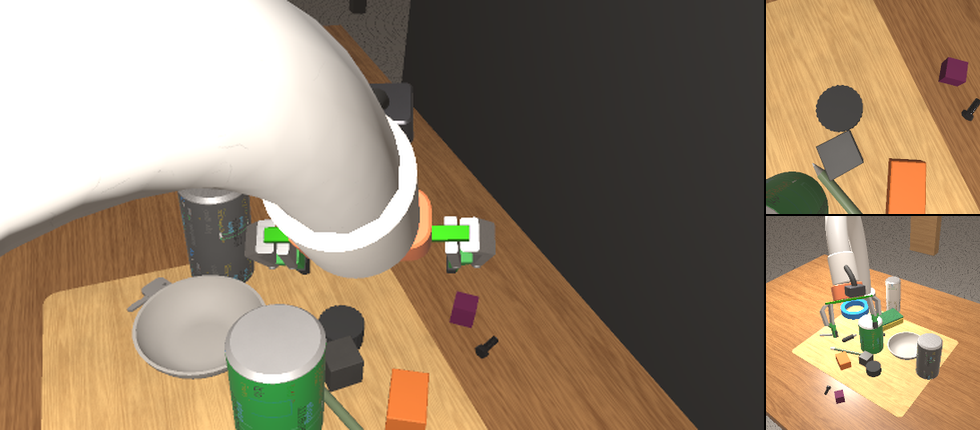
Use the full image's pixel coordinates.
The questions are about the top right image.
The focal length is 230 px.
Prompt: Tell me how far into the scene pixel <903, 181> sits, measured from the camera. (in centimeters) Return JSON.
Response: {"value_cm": 22.4}

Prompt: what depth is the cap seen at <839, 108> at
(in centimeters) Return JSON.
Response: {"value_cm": 23.0}

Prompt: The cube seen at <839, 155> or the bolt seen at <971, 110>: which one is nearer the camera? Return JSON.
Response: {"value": "cube"}

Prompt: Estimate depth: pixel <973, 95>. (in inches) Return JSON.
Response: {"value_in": 10.4}

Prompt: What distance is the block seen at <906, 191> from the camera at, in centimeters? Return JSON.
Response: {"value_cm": 22.4}

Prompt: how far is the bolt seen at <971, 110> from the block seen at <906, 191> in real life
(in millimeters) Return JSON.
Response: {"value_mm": 110}

